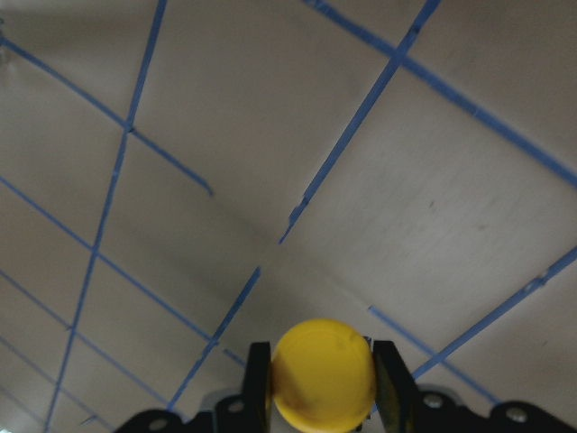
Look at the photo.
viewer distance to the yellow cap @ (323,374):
5.6 inches
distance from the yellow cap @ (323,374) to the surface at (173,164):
17.1 inches
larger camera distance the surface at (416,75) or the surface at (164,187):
The surface at (164,187)
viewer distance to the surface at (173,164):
20.8 inches
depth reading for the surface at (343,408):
5.5 inches
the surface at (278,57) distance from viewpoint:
16.3 inches
